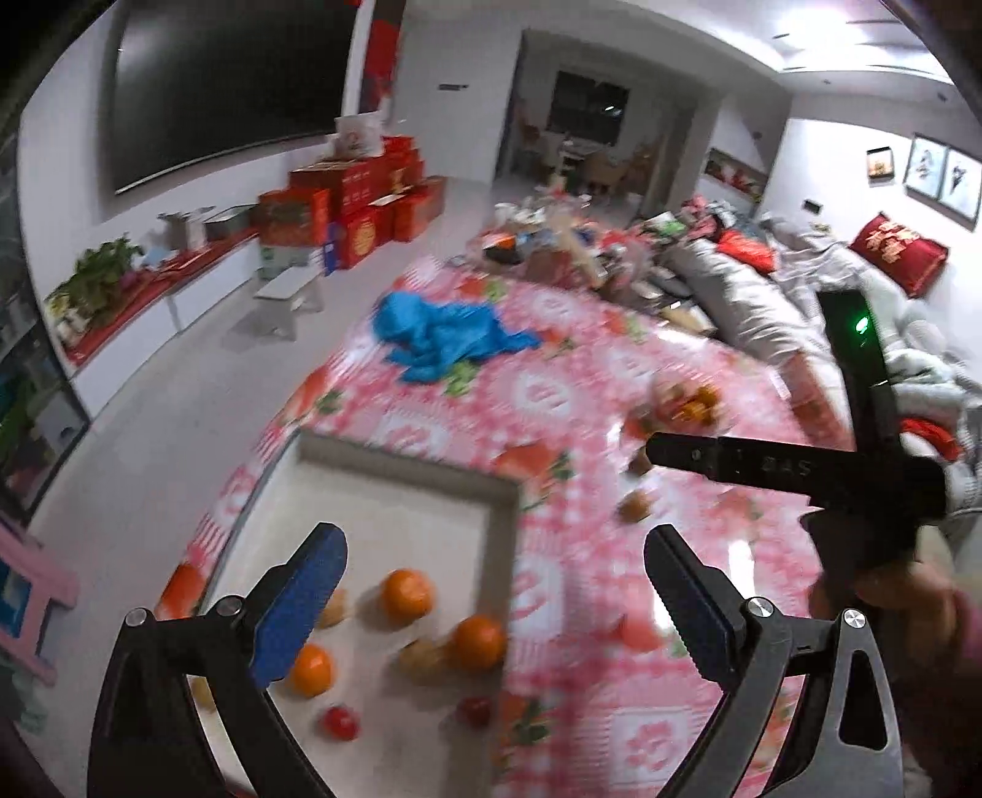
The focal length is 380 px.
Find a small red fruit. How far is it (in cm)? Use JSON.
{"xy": [341, 722], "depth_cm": 16.6}
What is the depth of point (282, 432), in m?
0.320
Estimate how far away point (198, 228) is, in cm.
116.8
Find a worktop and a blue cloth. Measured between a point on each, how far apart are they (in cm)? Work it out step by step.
Worktop: at (589, 392), depth ≈ 48.0 cm
Blue cloth: at (441, 338), depth ≈ 45.8 cm
Offset in the image plane ≈ 19.9 cm
Depth offset = 48.0 - 45.8 = 2.2 cm
Straight-line distance = √(offset in the image plane² + depth offset²) = √(19.9² + 2.2²) = 20.0 cm
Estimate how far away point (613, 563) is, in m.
0.310
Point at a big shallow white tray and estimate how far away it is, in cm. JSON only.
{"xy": [392, 491], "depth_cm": 32.1}
